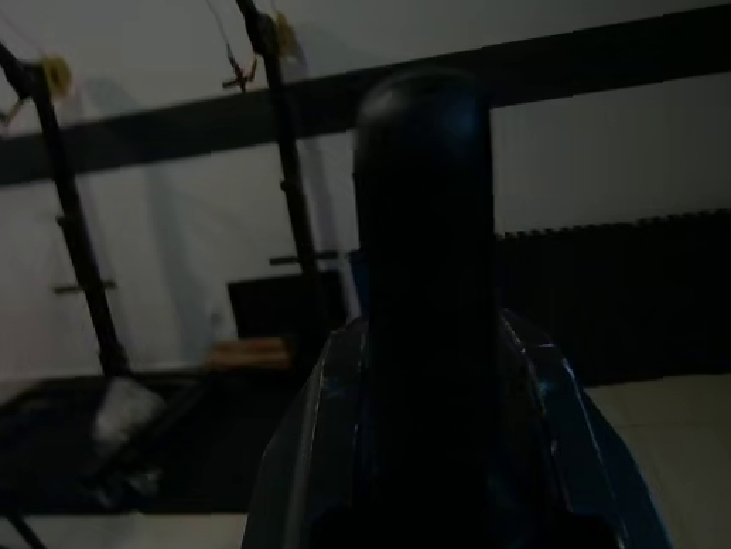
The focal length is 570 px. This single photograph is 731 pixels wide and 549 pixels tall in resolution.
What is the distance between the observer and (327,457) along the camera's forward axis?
0.222 feet

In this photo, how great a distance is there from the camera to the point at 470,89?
70mm

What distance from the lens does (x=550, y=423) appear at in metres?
0.070

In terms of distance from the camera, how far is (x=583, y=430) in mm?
68

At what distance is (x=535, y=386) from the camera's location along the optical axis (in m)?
0.075

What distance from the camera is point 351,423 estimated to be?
0.071 meters

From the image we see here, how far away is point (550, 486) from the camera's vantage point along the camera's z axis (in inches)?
2.54
